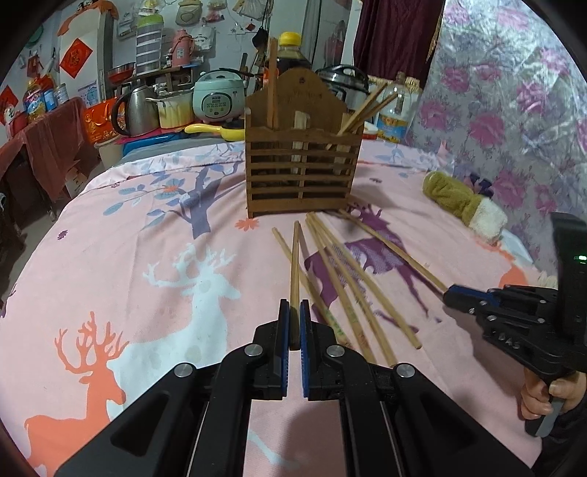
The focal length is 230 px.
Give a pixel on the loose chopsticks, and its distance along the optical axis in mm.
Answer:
(339, 286), 213 mm

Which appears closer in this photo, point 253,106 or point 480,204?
point 253,106

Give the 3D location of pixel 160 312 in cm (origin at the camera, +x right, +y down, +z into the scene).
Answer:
(-11.8, 5.6, 16.9)

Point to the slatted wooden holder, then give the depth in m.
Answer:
(302, 172), 0.268 m

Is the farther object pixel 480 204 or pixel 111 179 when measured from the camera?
pixel 111 179

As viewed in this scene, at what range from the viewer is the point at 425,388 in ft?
0.177

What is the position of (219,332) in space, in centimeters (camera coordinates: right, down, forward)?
(-6.1, 6.6, 16.5)

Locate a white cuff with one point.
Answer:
(488, 219)

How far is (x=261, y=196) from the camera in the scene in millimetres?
280

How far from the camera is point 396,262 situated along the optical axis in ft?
0.807

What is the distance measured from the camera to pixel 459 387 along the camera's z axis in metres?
0.133

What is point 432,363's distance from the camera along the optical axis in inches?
6.07

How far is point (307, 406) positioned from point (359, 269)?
0.478ft

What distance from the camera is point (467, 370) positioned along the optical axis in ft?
0.472

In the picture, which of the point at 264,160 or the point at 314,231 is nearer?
the point at 264,160

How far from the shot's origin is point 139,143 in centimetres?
65.6

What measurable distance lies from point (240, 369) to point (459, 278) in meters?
0.284

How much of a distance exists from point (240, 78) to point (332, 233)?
0.807 meters

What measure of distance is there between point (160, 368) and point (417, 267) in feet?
0.916

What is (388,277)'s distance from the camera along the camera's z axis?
22.9cm
